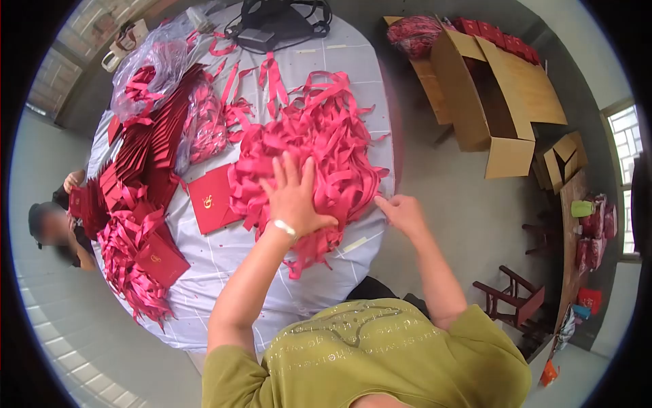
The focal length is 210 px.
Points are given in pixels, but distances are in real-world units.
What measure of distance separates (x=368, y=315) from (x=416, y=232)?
18.3 centimetres

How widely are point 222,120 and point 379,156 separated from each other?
0.410m

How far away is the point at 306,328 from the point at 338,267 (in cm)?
21.2

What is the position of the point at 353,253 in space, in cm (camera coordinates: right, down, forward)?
(4.9, 10.5, 45.5)

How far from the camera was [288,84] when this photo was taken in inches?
19.33

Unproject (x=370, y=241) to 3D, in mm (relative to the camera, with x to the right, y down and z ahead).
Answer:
(87, 78, 458)

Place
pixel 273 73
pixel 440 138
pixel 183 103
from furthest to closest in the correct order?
pixel 440 138 → pixel 273 73 → pixel 183 103

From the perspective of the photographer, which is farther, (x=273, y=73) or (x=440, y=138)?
(x=440, y=138)

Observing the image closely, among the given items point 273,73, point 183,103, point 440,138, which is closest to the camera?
point 183,103

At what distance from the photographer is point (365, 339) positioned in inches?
9.17

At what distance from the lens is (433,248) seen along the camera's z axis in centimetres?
36.0

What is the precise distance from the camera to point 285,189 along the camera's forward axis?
38.2cm

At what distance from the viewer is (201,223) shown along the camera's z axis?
0.451 meters

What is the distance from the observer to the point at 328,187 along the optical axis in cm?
38.8

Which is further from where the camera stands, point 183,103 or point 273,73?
point 273,73

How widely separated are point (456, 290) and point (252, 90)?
684 millimetres

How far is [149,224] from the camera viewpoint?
382 millimetres

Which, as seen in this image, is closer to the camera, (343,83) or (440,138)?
(343,83)

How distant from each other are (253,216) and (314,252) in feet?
0.464

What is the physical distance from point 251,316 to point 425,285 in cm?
33.4

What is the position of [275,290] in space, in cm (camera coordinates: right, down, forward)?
(-12.9, 19.7, 44.9)

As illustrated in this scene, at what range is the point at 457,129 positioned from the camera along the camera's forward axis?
0.821 metres

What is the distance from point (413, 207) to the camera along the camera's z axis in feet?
1.318
